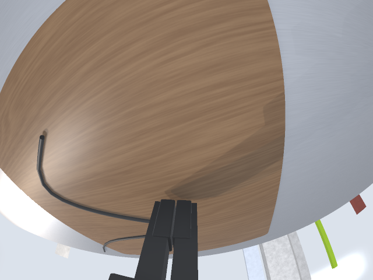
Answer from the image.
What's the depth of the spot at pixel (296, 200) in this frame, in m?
The spot at pixel (296, 200) sits about 0.142 metres away.
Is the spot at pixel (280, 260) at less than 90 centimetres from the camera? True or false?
false
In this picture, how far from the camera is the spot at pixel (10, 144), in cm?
Maybe 7.5 centimetres.
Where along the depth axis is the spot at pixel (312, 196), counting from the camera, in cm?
Close to 14.4 centimetres.
